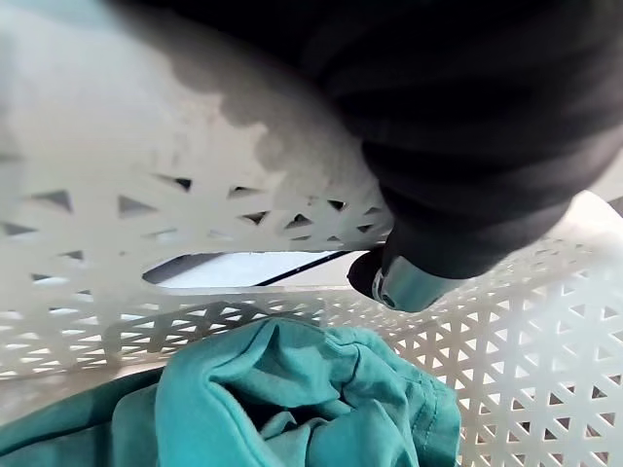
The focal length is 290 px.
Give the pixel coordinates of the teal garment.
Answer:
(293, 410)

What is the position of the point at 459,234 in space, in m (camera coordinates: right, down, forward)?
(0.032, -0.002, 0.067)

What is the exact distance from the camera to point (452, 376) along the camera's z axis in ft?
0.668

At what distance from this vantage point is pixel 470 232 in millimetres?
65

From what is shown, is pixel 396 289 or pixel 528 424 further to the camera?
pixel 528 424

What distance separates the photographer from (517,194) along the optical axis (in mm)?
56

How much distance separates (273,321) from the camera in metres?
0.110

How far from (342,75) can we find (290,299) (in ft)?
0.302

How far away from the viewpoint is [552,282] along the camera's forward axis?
173mm

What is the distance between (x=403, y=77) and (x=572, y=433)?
200mm

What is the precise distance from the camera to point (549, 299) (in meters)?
0.173

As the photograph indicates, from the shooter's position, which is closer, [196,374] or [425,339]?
[196,374]

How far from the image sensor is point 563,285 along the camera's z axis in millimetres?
170

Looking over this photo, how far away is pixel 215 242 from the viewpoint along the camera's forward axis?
7.1 centimetres

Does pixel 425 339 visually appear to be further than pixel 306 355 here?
Yes

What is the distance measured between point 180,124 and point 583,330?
20.8cm

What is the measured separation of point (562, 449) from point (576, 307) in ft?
0.243

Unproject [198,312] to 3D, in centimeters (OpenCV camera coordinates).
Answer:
(-4.4, 2.6, 10.8)
